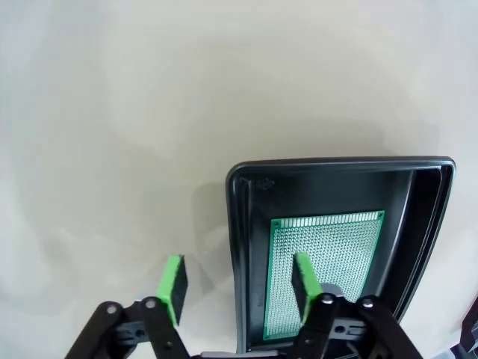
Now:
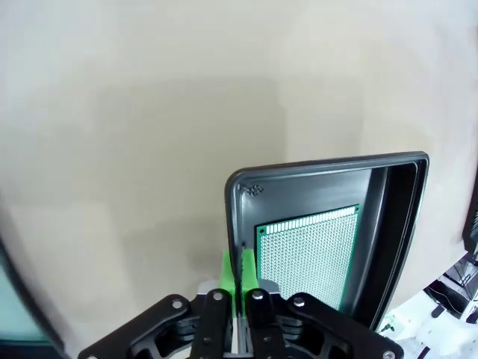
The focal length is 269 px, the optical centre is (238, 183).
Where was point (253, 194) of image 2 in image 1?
moved
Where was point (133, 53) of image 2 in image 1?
out of view
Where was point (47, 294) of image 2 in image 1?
out of view
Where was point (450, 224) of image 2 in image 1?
[437, 318]
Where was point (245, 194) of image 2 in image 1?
moved
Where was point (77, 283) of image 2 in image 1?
out of view
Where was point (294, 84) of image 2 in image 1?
[48, 147]
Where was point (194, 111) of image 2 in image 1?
out of view
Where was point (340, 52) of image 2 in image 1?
[115, 82]
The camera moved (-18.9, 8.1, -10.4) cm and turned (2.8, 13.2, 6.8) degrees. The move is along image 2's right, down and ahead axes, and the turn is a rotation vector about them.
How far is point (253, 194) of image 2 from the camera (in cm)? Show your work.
Match in image 1: it moved, so can't triangulate
Estimated depth ≈ 14.1 cm
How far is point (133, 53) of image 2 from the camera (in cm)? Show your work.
Match in image 1: out of view, so can't triangulate
Estimated depth ≈ 16.0 cm
